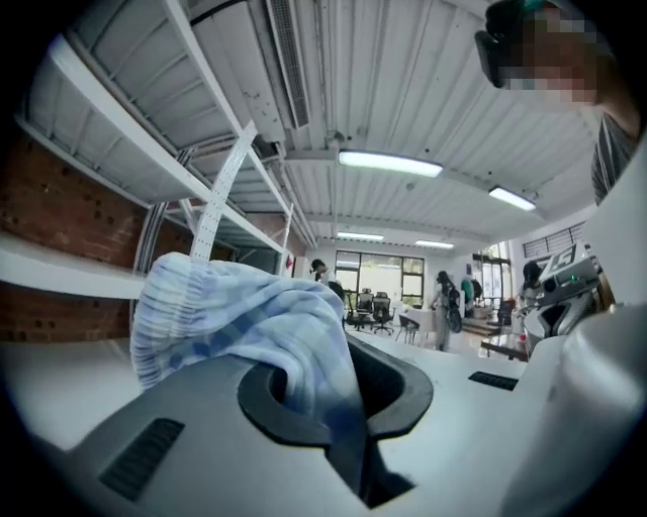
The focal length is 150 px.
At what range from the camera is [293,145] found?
1.825 meters

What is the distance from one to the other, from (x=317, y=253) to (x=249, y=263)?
3.686 meters

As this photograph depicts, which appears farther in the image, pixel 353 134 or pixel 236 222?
pixel 353 134

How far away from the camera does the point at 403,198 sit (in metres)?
2.725

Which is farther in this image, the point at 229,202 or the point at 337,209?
the point at 337,209

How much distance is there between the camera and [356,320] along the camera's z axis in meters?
3.380

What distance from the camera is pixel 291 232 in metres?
3.840

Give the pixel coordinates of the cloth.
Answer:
(242, 318)

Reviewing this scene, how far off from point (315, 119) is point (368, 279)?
4.596 meters

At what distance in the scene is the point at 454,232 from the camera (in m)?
3.538

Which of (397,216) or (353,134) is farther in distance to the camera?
(397,216)

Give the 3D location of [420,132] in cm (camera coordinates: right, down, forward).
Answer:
(110.1, -148.1, 134.6)

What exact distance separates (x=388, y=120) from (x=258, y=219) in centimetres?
219.7

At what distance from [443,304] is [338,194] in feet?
9.742

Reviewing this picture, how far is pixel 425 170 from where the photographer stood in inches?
57.98

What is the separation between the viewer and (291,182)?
8.591ft

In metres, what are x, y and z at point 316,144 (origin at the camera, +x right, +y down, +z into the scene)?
(-0.134, -1.521, 1.791)

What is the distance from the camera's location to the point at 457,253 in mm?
4989
